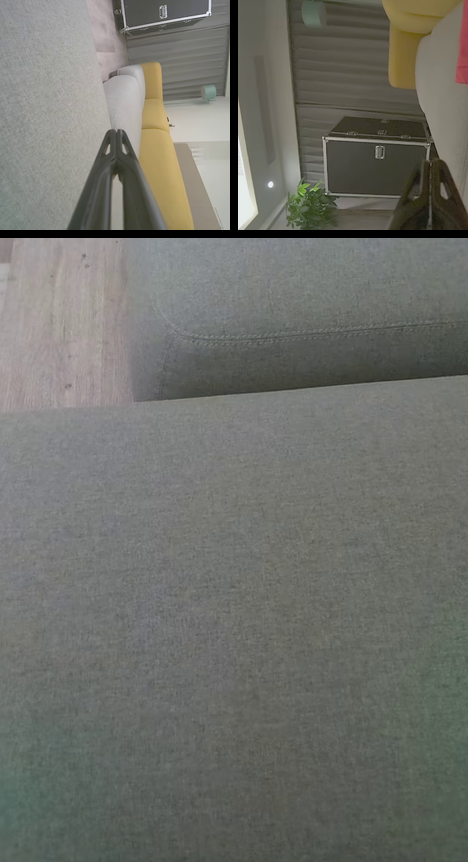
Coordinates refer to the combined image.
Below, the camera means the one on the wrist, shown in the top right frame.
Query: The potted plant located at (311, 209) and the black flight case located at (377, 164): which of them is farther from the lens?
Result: The potted plant sits farther back.
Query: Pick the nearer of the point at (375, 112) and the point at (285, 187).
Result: The point at (375, 112), by the look of it.
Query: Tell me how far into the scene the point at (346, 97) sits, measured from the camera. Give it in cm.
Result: Somewhere near 385 cm.
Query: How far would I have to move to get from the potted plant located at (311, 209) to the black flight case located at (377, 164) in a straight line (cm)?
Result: My estimate is 123 cm.
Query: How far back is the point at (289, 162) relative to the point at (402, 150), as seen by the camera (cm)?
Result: My estimate is 159 cm.
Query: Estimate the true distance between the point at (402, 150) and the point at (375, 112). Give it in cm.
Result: About 120 cm.
